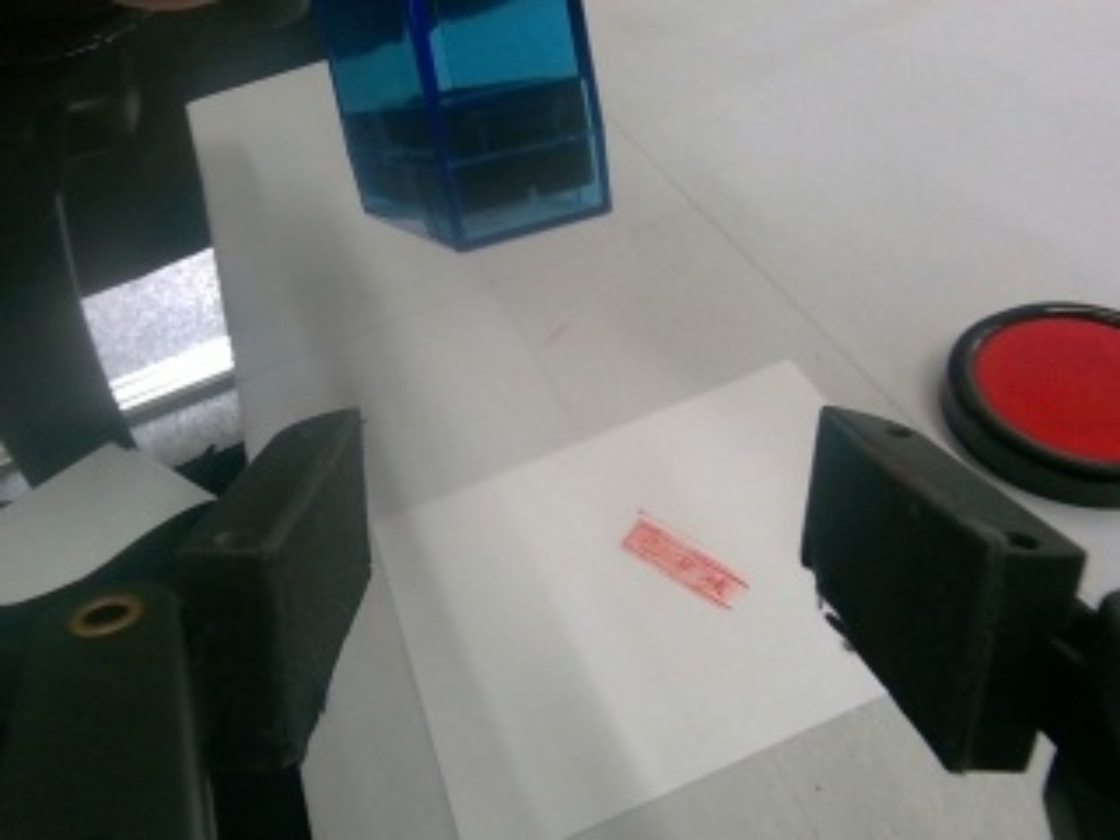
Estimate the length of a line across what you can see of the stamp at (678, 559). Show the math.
Physical size ≈ 3.5 cm
Opposite edges: (630, 529), (736, 596)
Apparent size = √((736 - 630)² + (596 - 529)²) = 125 px
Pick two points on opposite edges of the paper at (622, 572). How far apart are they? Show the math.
Physical size ≈ 10.1 cm
Opposite edges: (574, 449), (702, 775)
Apparent size = √((702 - 574)² + (775 - 449)²) = 350 px
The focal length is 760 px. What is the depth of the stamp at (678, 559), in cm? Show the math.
Distance from the camera = focal length × physical size / apparent size = 760 × 3.5 / 125 = 21.3 cm
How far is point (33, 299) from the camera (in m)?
0.38
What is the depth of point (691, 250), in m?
0.30
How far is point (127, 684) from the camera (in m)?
0.06
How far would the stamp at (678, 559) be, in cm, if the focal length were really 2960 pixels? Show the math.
Distance from the camera = focal length × physical size / apparent size = 2960 × 3.5 / 125 = 82.9 cm
